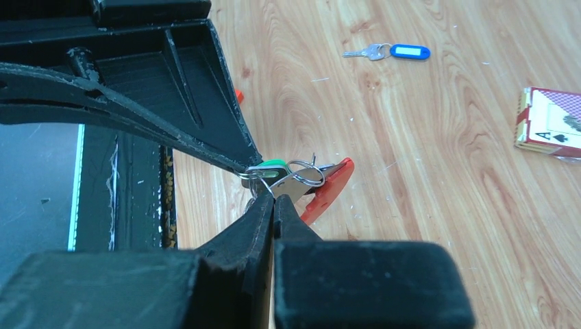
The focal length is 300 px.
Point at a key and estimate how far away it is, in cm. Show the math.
Position in the image: (374, 51)
Endpoints: (344, 52), (385, 52)
Apparent size = 385 − 344 = 41 px
Physical size ≈ 5.2 cm
Distance = focal length × physical size ÷ apparent size = 300 × 5.2 ÷ 41 = 38.0 cm
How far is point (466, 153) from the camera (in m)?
0.325
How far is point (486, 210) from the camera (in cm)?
30.3
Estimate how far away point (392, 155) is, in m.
0.339
